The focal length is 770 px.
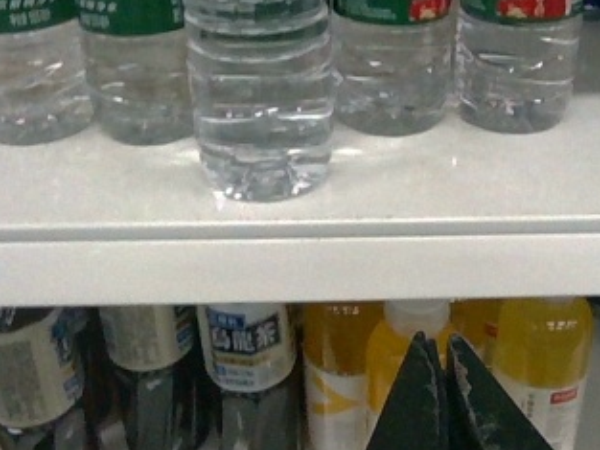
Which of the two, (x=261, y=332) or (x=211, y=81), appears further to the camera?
(x=261, y=332)

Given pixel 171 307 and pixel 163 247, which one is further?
pixel 171 307

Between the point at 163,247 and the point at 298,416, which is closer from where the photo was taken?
the point at 163,247

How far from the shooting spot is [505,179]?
1.183ft

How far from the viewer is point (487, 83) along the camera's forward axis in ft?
1.280

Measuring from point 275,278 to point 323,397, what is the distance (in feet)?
0.765

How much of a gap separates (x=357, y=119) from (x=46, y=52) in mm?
161

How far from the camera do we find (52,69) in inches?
15.57

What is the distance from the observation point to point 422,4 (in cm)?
36.1

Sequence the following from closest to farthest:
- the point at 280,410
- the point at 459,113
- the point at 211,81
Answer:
the point at 211,81, the point at 459,113, the point at 280,410

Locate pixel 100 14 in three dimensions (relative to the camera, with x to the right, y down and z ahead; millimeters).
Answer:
(-94, -100, 366)

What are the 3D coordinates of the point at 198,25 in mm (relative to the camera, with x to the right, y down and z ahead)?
(-42, -82, 315)

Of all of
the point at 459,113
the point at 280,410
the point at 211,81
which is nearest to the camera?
the point at 211,81

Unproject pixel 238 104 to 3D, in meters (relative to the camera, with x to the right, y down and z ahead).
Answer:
(-0.026, -0.052, 0.329)

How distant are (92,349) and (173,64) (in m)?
0.249

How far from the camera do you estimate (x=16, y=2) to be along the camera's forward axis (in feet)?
1.211

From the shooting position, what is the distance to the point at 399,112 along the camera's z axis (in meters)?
0.397

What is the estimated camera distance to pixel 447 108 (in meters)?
0.428

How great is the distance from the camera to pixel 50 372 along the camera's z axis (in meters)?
0.499

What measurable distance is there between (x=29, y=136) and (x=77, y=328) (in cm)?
16.3

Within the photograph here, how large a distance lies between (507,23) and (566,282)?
0.428 ft

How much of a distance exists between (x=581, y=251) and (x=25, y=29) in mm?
281

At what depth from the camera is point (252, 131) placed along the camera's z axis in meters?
0.335
